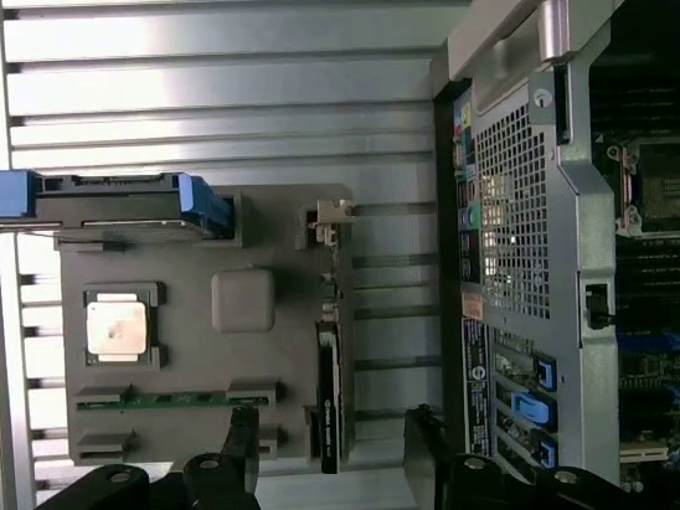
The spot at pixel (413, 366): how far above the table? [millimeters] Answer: 0 mm
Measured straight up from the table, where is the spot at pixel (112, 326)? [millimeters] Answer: 24 mm
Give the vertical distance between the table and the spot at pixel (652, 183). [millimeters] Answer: 21 mm
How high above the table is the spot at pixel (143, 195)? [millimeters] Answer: 156 mm
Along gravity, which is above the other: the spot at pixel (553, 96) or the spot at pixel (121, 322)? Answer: the spot at pixel (553, 96)
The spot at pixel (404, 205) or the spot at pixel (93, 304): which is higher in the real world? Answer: the spot at pixel (93, 304)
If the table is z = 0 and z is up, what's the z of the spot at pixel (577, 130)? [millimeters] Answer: 153 mm
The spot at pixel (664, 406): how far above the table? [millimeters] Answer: 20 mm
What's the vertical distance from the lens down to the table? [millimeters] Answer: 375 mm
